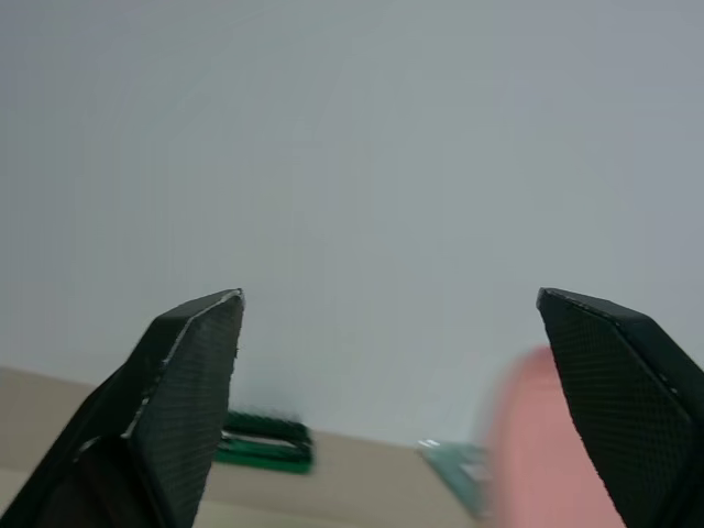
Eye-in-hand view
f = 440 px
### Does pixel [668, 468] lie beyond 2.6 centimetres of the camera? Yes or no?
yes

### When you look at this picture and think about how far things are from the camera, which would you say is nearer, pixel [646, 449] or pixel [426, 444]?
pixel [646, 449]

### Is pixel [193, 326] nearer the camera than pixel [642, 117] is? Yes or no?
yes

